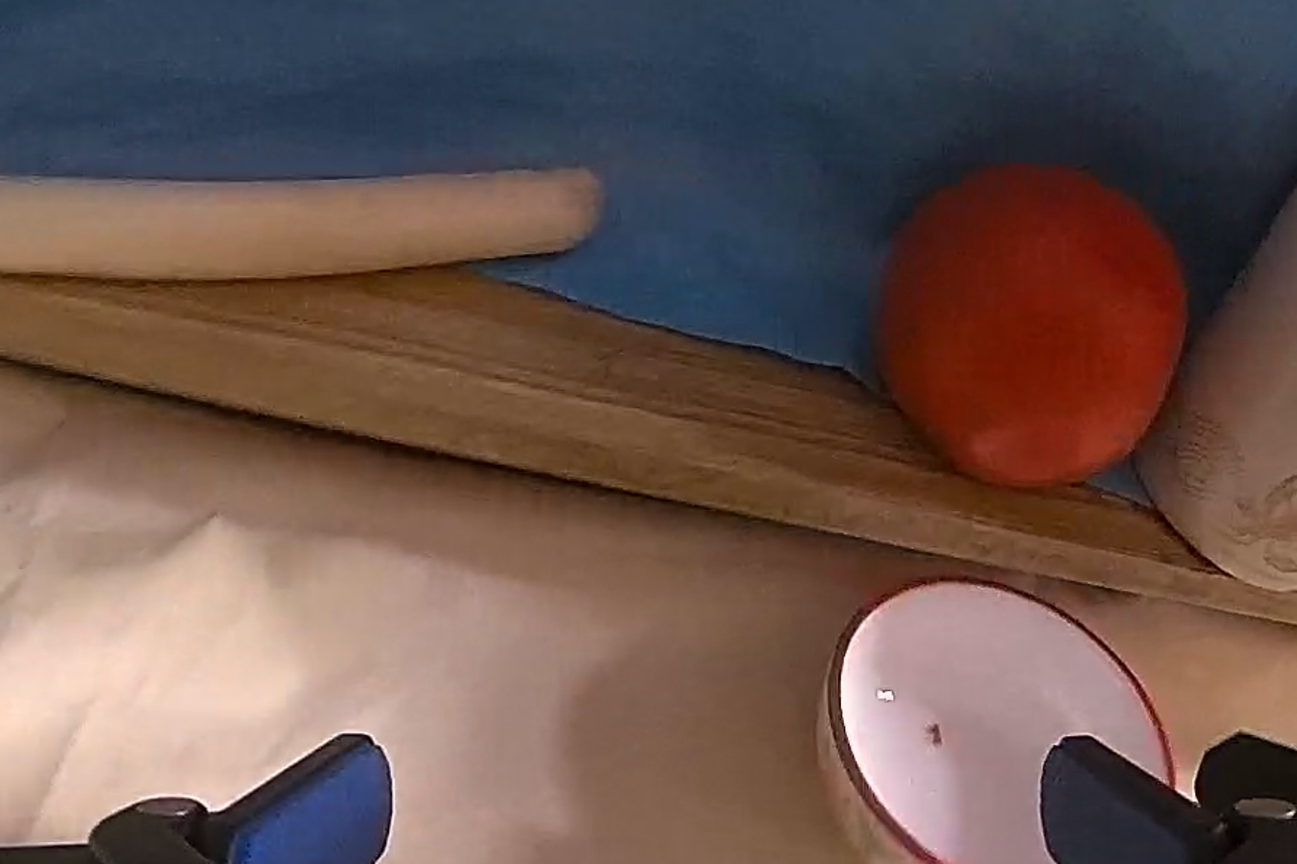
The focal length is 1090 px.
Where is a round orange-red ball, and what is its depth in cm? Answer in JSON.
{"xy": [1031, 323], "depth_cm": 21.6}
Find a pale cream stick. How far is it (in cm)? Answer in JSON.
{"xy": [124, 215], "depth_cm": 19.3}
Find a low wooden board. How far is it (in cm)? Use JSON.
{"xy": [472, 375], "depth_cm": 21.9}
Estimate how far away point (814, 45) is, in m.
0.224
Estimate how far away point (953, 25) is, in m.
0.213
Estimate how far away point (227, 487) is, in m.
0.246
